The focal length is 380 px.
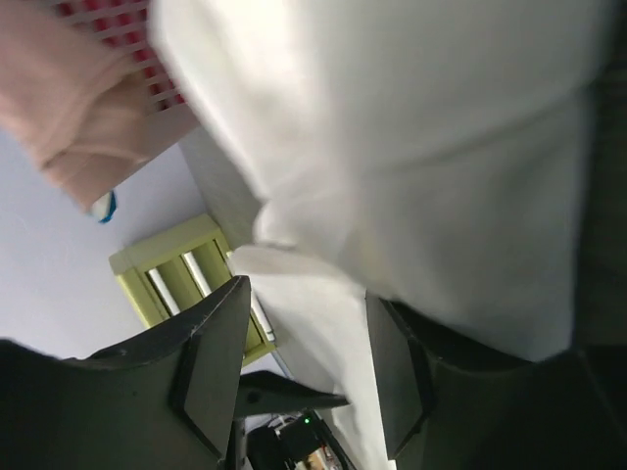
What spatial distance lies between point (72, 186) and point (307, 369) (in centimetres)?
36.5

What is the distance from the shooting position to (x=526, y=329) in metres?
0.099

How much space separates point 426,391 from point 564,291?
0.155 ft

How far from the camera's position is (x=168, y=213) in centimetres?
76.3

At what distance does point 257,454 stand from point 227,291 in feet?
1.941

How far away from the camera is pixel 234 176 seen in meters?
0.333

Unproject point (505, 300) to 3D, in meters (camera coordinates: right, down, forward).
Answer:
(0.050, 0.017, 0.100)

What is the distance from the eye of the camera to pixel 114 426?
0.055m

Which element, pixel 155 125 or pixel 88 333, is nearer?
pixel 155 125

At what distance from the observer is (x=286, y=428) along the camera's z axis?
2.140 feet

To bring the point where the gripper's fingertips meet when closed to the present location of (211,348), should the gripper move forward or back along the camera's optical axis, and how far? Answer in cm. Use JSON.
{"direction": "back", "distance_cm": 5.7}

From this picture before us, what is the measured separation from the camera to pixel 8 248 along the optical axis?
662 mm

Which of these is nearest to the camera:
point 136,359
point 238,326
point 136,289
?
point 136,359

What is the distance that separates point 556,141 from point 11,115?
0.707 feet

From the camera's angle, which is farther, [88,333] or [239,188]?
[88,333]

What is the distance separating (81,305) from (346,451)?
56.3cm

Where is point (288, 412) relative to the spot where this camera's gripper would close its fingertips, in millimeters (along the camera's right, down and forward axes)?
(-15, 101, 106)

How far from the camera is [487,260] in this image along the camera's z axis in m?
0.099

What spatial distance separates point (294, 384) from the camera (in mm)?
289

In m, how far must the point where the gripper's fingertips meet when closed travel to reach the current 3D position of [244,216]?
0.247

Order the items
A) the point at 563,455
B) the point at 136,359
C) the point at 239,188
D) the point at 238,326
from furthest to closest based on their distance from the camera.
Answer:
the point at 239,188 → the point at 238,326 → the point at 136,359 → the point at 563,455

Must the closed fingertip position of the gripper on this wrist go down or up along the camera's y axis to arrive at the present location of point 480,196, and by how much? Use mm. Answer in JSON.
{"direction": "up", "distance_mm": 27}

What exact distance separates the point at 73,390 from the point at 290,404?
0.760 feet

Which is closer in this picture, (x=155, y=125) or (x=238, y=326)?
(x=238, y=326)

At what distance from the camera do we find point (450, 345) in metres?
0.079

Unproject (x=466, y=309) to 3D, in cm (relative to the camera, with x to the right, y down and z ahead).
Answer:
(4.2, 2.1, 10.7)

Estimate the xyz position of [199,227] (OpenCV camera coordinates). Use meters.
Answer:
(-0.212, -0.013, 0.702)
